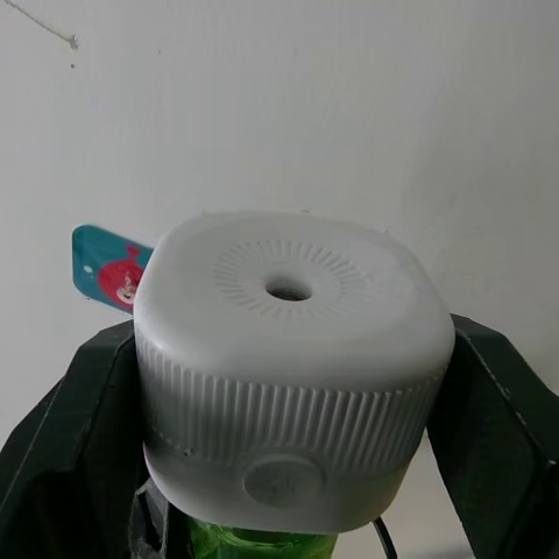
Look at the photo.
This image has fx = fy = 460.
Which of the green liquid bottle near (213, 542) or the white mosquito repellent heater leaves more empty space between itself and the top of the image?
The green liquid bottle

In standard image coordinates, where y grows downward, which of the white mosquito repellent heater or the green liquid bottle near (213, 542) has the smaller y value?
The white mosquito repellent heater

